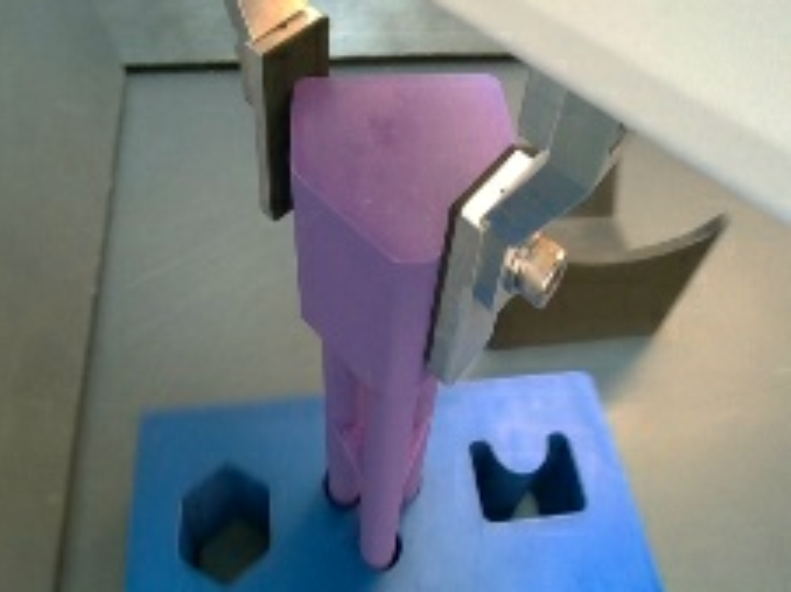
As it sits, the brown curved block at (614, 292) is 6 centimetres tall.
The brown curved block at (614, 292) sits 32 centimetres from the camera.
